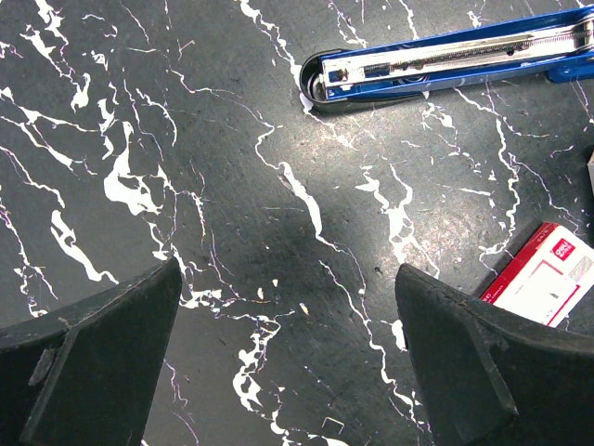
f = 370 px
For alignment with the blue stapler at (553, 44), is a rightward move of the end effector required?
yes
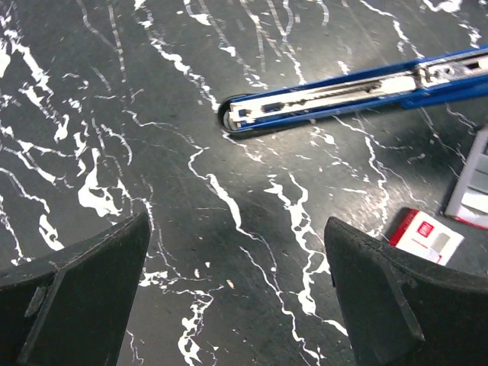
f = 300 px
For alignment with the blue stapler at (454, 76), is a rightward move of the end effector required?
yes
